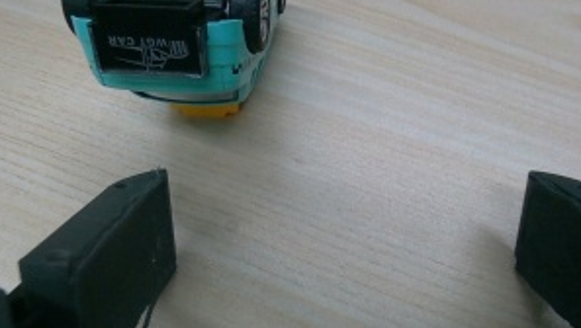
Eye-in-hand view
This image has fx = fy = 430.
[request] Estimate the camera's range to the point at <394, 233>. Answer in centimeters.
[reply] 10.4cm
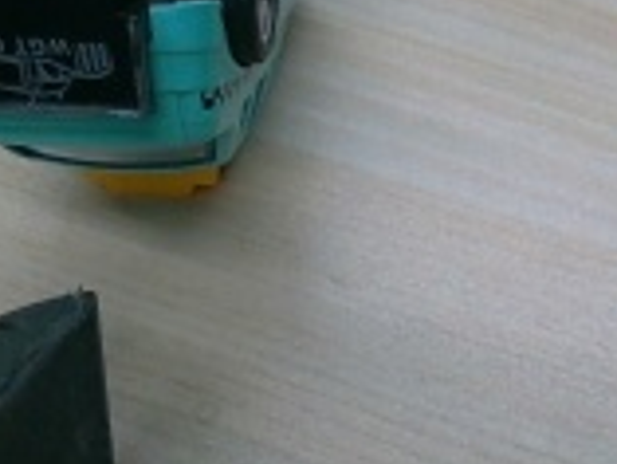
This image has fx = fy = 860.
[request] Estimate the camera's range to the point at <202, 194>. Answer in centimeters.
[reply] 12.5cm
